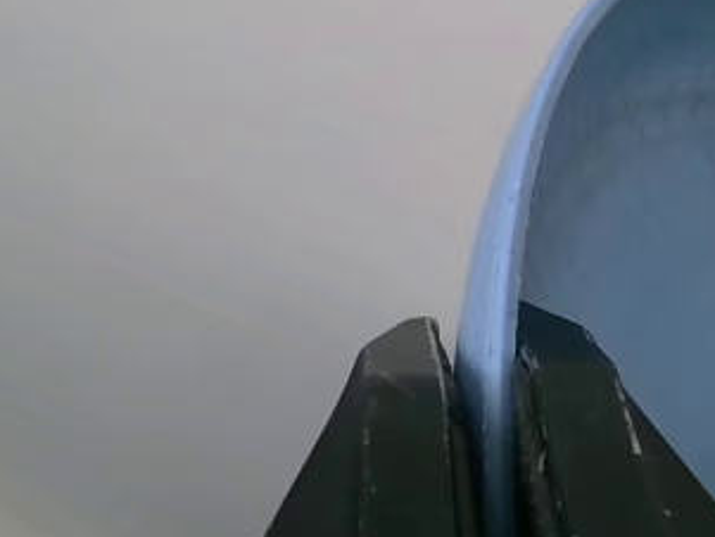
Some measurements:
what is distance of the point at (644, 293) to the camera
approx. 0.139 m

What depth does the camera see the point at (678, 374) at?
approx. 0.140 m

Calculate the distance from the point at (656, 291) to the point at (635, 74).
approx. 0.032 m

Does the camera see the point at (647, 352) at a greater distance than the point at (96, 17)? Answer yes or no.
no

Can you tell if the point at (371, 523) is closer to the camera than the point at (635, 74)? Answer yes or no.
yes

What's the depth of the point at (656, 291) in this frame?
approx. 0.141 m

